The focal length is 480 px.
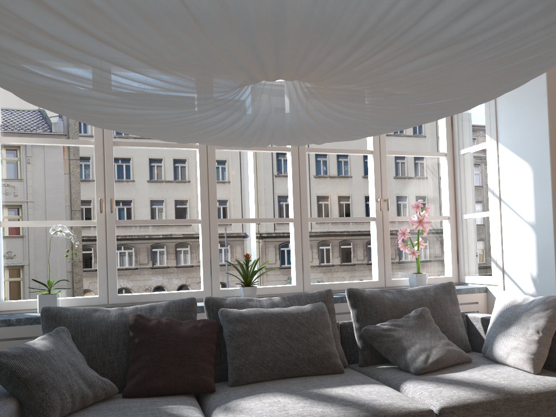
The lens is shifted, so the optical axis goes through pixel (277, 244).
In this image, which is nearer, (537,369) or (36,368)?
(36,368)

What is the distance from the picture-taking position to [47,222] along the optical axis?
3086 millimetres

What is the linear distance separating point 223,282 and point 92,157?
21.5m

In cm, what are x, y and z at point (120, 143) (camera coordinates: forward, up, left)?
(324, 68, 106)

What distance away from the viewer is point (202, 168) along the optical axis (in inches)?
133

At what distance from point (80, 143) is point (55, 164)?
191ft

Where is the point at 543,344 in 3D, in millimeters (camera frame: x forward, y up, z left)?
(2589, -539, -1430)

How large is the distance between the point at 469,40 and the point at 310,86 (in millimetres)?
402

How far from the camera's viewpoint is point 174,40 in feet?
2.44

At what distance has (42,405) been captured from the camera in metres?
2.00

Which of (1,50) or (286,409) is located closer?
(1,50)

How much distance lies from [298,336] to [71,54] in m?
2.10

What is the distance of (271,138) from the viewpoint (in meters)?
1.37

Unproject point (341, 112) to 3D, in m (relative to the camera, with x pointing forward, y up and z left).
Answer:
(1.16, 0.32, -0.15)

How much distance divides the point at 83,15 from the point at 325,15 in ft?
1.15

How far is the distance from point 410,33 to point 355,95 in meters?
0.28

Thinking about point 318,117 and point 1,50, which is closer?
point 1,50

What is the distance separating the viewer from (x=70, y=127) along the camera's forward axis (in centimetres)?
5546

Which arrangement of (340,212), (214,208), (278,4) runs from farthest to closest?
(340,212), (214,208), (278,4)

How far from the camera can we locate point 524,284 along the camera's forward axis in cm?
336

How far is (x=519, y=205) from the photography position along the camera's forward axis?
11.1 feet

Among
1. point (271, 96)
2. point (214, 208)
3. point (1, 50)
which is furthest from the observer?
point (214, 208)

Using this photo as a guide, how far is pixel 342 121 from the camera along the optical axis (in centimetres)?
122
